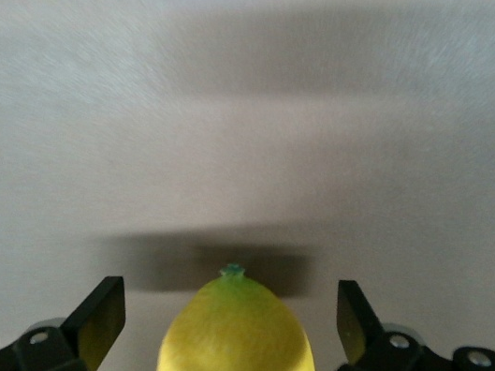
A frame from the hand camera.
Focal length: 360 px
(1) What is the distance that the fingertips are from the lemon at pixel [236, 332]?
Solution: About 3.9 centimetres.
